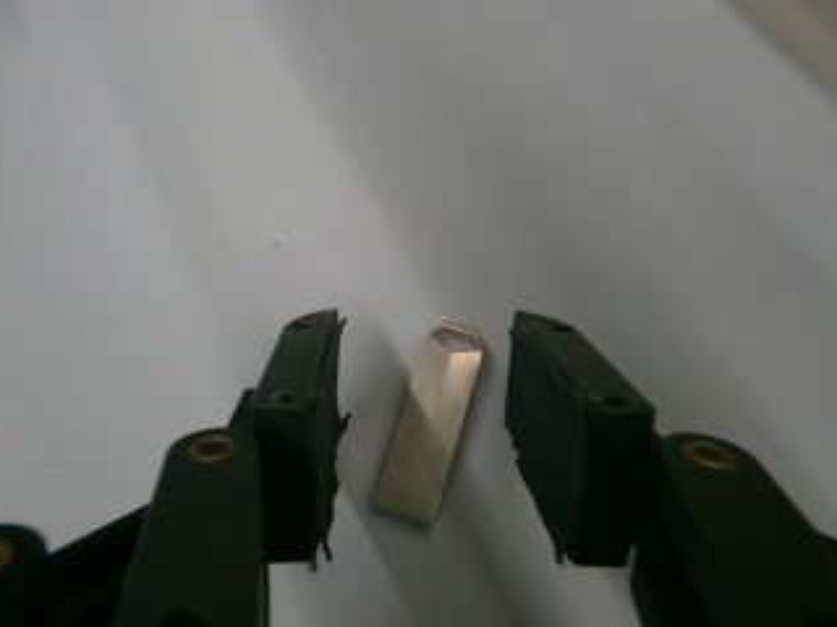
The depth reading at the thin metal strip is 4 inches.
